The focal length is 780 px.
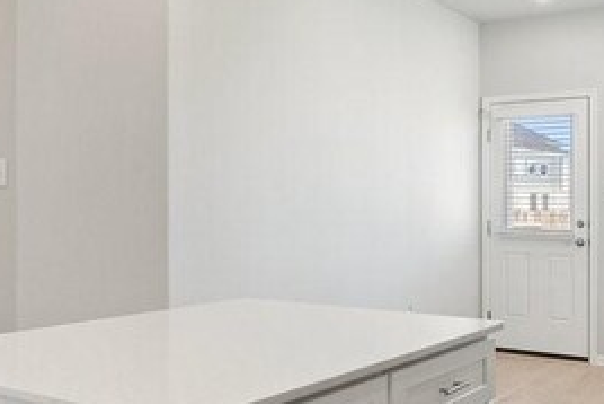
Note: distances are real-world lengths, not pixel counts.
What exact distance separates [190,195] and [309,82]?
1.18 metres

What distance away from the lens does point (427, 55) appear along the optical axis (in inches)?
220

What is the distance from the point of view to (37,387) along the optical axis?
1403 millimetres

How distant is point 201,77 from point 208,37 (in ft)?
0.68

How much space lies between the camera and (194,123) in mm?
3632

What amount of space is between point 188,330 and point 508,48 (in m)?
4.87

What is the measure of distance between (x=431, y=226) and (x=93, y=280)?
281cm

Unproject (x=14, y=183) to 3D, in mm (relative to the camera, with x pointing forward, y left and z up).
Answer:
(3525, 1281, 82)

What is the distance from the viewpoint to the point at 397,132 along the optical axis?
17.1 feet

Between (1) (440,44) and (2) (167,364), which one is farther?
(1) (440,44)

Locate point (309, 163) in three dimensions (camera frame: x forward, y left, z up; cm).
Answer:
(438, -5, 22)

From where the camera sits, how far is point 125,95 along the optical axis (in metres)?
3.52

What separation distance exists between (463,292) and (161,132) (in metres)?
3.35

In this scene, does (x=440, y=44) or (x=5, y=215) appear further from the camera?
(x=440, y=44)

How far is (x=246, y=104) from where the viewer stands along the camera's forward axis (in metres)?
3.94

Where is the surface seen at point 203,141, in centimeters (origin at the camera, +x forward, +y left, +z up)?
(368, 46, 29)

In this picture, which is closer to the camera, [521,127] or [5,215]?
[5,215]

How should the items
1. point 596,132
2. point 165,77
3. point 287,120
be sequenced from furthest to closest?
1. point 596,132
2. point 287,120
3. point 165,77

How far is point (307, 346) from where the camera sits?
1.79 meters

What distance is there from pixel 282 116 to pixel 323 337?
2425 millimetres

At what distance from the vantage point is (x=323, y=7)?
4.53 m

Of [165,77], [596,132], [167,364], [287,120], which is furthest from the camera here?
[596,132]

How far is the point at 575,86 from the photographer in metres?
5.83
